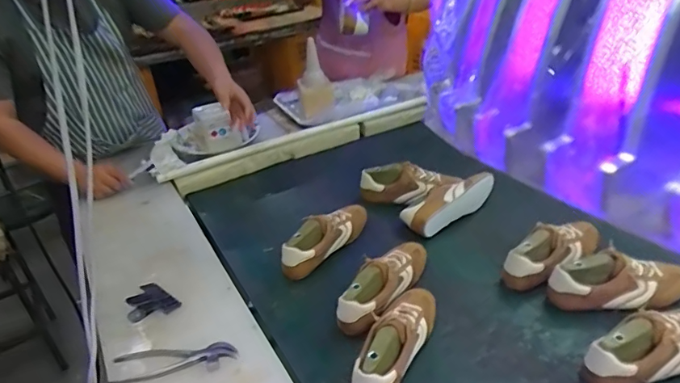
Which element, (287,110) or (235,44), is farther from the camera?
(235,44)

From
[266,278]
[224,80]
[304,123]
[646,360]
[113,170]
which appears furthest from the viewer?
[304,123]

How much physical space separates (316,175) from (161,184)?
0.43m

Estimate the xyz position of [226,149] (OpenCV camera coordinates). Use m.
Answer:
(-0.325, -0.119, 1.371)

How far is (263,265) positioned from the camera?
1048mm

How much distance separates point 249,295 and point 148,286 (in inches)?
7.70

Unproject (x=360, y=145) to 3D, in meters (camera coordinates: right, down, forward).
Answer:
(0.064, -0.144, 1.481)

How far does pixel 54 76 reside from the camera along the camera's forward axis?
4.514 feet

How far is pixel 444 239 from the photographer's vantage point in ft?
3.52

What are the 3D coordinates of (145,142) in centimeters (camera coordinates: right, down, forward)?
(-59.6, -15.0, 146.7)

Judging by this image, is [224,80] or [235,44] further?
[235,44]

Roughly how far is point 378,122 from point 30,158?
101.9 cm

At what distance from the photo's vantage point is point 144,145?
1469 millimetres

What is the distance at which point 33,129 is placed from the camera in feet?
4.38

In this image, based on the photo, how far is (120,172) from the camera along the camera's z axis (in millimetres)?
1334

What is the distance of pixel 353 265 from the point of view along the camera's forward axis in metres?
0.97

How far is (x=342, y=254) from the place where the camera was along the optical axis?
1.06m

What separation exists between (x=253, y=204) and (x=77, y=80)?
0.76m

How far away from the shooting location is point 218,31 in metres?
2.41

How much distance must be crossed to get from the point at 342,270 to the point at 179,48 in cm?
191.4

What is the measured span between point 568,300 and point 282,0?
2.29 metres

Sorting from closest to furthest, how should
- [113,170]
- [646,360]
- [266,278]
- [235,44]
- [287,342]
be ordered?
[646,360] < [287,342] < [266,278] < [113,170] < [235,44]

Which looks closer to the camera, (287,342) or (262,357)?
(262,357)
